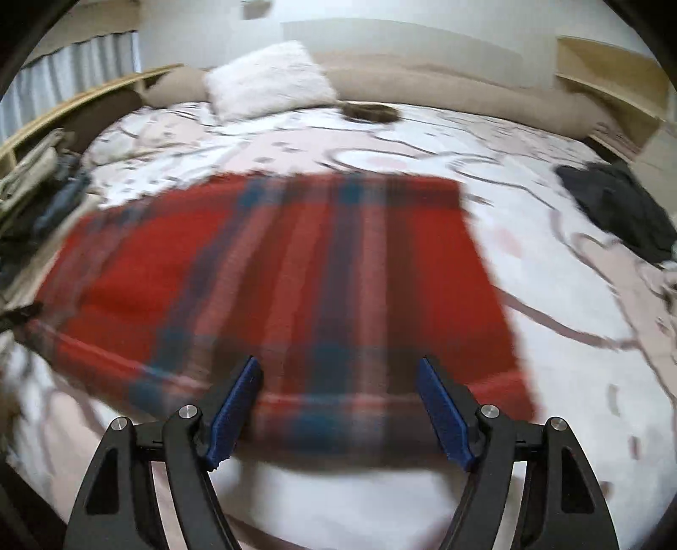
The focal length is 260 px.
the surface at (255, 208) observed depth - 9.1 in
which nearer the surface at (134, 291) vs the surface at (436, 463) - the surface at (436, 463)
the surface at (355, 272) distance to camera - 6.8 in
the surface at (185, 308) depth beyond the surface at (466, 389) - 2.8 in
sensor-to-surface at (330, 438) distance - 3.9 in
